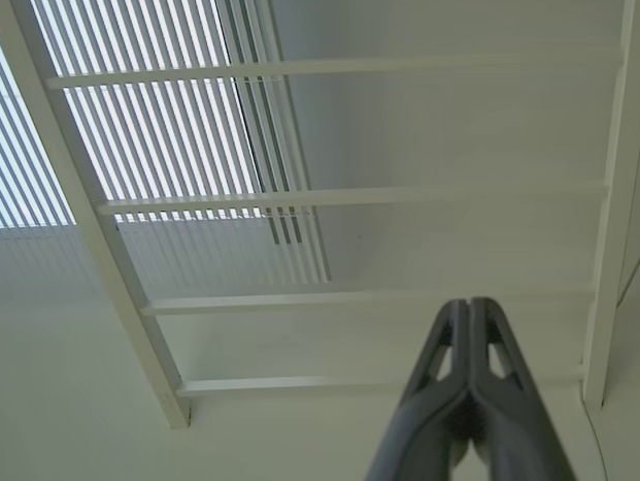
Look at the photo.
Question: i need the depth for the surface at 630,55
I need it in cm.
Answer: 60 cm

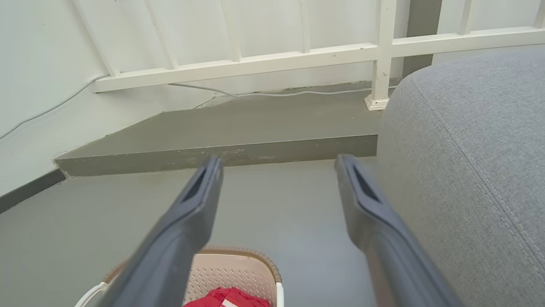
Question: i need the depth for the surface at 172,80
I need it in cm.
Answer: 82 cm

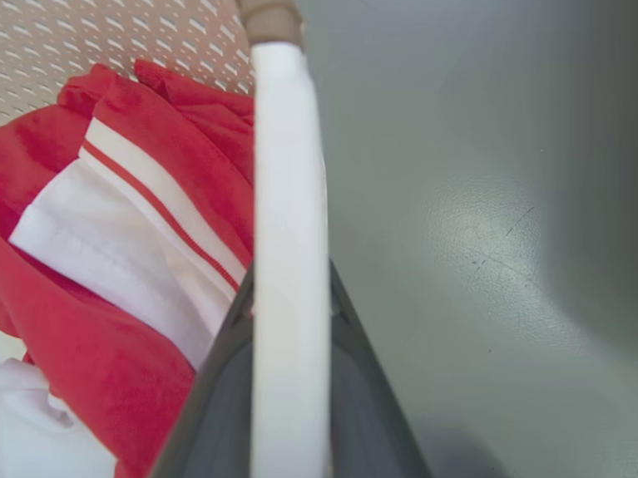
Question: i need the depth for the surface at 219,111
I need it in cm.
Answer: 19 cm

